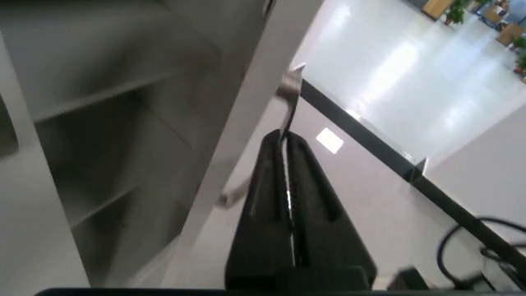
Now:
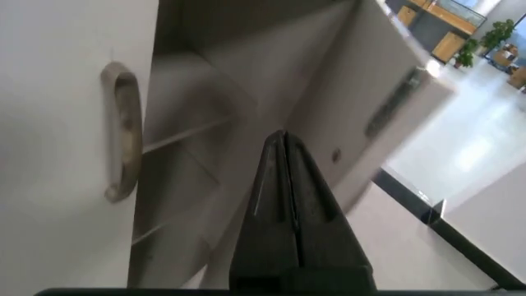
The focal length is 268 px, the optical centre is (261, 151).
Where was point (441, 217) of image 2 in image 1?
[423, 175]
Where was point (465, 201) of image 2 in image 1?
[447, 158]
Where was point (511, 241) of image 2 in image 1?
[487, 195]
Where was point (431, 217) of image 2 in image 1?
[414, 175]
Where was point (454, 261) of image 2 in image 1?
[432, 216]
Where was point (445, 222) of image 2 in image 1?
[426, 179]
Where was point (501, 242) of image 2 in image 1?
[478, 196]
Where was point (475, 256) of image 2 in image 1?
[452, 210]
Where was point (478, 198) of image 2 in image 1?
[459, 155]
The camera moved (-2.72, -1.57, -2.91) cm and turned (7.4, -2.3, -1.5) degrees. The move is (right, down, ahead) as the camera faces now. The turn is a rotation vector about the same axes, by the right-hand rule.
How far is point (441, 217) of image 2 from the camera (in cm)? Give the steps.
In image 1: (423, 175)
Lens distortion: small
Corrected for the turn = (423, 175) rotated by (-7.4, 2.3, 1.5) degrees = (441, 216)
Parallax in y = 216 - 217 = -1 px, too small to triangulate
Estimated depth: about 128.1 cm
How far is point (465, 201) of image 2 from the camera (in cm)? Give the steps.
In image 1: (447, 158)
Lens distortion: small
Corrected for the turn = (447, 158) rotated by (-7.4, 2.3, 1.5) degrees = (465, 199)
Parallax in y = 199 - 201 = -2 px, too small to triangulate
Estimated depth: about 121.0 cm
